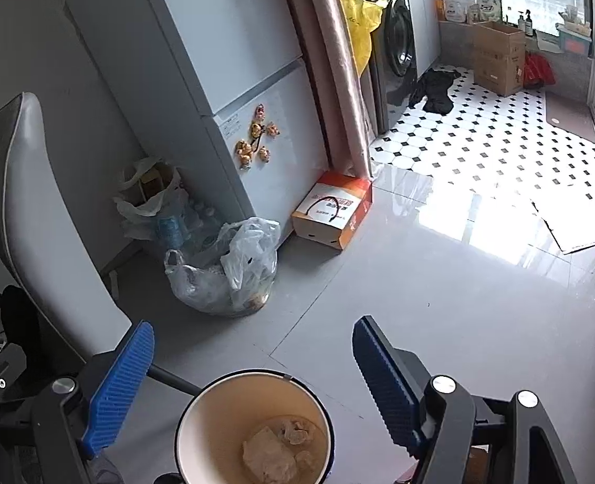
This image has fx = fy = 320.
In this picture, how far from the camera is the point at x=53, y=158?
877 mm, roughly.
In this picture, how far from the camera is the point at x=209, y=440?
486 mm, roughly.
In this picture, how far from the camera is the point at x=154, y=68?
715 mm, roughly.
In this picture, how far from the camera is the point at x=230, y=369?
917 mm, roughly.
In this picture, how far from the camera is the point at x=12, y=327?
475 mm, roughly.
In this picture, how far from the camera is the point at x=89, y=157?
986 mm, roughly.
